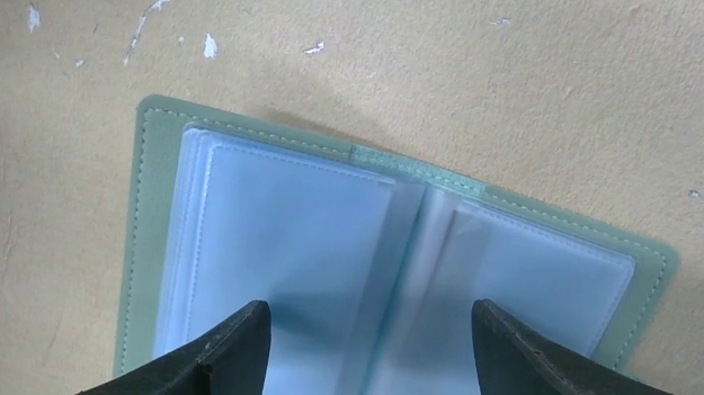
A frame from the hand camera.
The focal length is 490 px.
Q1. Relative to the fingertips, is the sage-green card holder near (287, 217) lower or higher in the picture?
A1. Higher.

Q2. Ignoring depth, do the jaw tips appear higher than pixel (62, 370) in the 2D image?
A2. Yes.

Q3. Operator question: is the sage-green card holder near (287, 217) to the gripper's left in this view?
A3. Yes.

